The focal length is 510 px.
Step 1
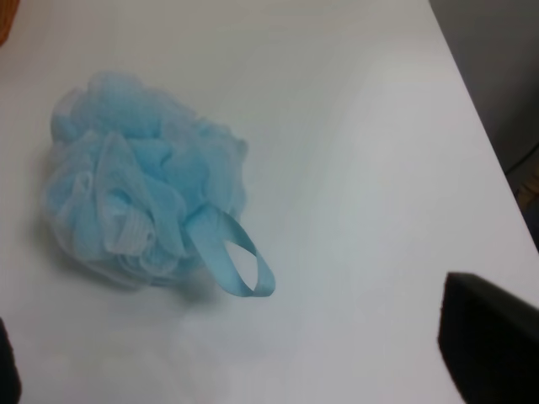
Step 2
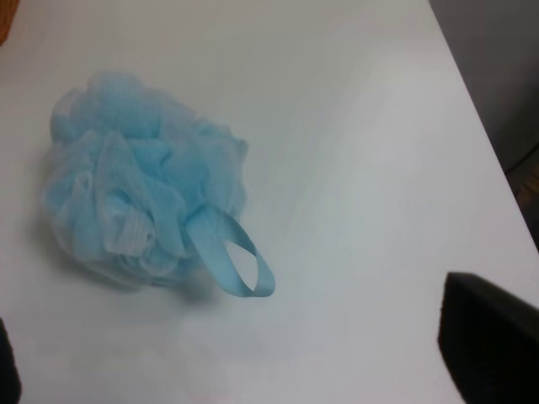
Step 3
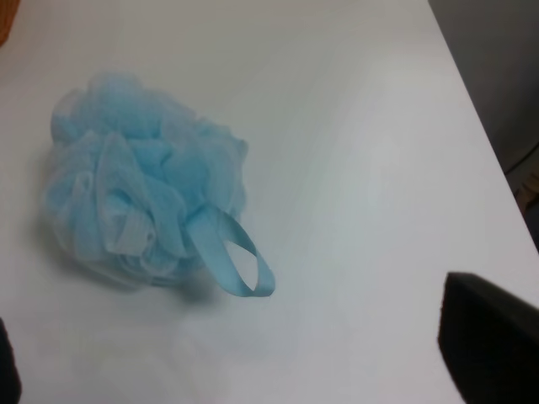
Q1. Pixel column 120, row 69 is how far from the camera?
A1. I'd say 421 mm.

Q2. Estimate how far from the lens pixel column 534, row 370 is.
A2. 86 mm, roughly.

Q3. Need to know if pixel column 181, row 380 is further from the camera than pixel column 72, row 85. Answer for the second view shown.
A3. no

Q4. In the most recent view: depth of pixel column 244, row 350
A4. It's roughly 300 mm from the lens.

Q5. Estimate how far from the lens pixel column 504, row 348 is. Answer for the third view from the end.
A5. 94 mm, roughly.

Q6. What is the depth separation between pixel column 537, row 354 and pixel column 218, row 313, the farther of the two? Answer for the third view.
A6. It's 225 mm farther away.

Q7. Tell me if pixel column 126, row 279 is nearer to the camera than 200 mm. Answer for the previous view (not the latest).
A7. no

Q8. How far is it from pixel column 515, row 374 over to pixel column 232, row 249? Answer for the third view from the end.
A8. I'd say 235 mm.

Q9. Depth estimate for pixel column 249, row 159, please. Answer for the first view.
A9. The depth is 357 mm.

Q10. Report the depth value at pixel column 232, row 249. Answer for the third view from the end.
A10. It's roughly 317 mm from the lens.

